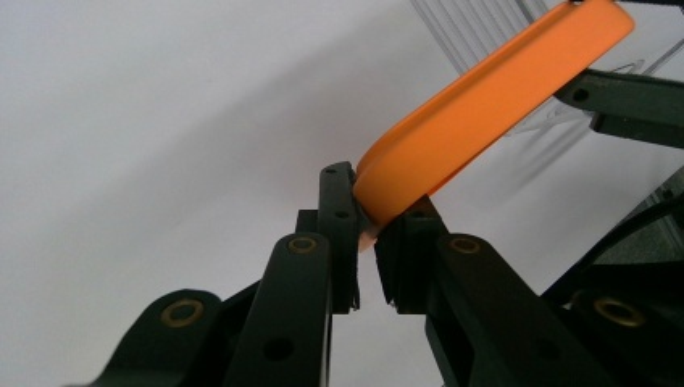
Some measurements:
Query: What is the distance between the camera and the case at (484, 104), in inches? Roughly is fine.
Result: around 3 in
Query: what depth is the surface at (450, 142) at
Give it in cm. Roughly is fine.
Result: around 8 cm
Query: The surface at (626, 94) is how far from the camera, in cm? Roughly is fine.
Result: around 8 cm
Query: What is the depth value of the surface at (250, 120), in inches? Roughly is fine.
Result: around 9 in
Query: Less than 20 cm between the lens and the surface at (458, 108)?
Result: yes
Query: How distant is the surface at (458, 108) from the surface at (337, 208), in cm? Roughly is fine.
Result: around 3 cm
